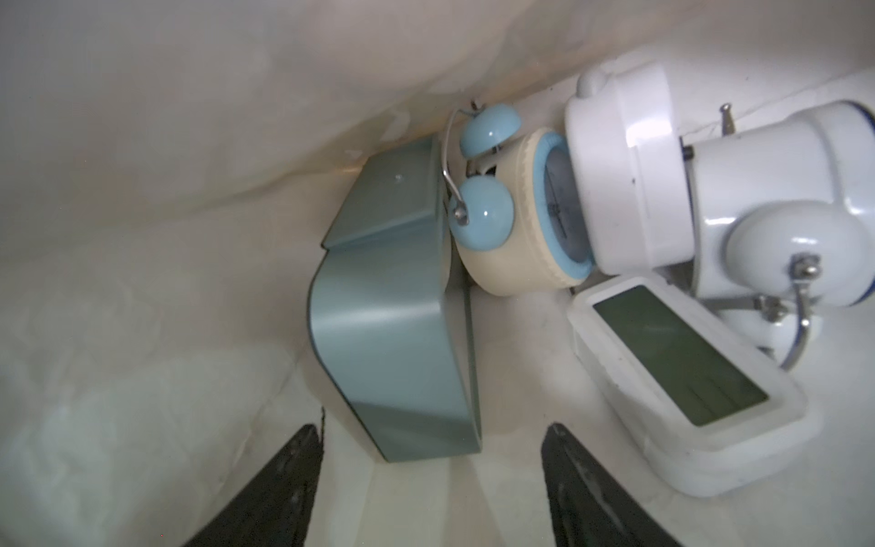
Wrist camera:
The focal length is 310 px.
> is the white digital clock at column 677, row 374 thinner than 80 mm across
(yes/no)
Yes.
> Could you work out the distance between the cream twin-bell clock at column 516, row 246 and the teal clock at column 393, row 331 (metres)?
0.084 m.
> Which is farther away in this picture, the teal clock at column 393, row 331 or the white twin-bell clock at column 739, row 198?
The white twin-bell clock.
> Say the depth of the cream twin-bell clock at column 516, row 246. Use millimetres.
151 mm.
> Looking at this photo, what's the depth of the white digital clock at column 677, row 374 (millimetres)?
121 mm.
